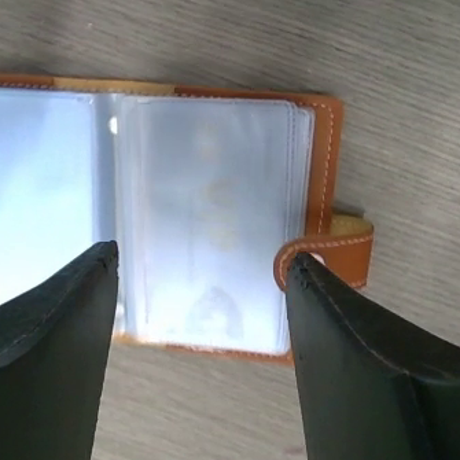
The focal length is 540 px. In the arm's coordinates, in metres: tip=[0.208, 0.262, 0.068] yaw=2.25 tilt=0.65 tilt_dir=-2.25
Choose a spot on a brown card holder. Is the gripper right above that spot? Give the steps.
Brown card holder: pixel (337, 239)
Where the gripper would land: (221, 219)
Gap right in the image ~ 0.039 m
Gap up in the image ~ -0.001 m
Image right, in the arm's axes = (cos(yaw), sin(yaw)) = (cos(2.25), sin(2.25)) = (-0.628, 0.778)
Image up, in the arm's axes = (-sin(yaw), cos(yaw)) = (-0.778, -0.628)
Move = gap right * image right + gap up * image up = 0.039 * (-0.628, 0.778) + (-0.001) * (-0.778, -0.628) = (-0.024, 0.031) m
Target = tip + move = (0.208, 0.262) + (-0.024, 0.031) = (0.184, 0.293) m
Distance to move = sqrt((-0.024)**2 + 0.031**2) = 0.039 m
Lined up (within 0.02 m)? 0.039 >= 0.02, so no
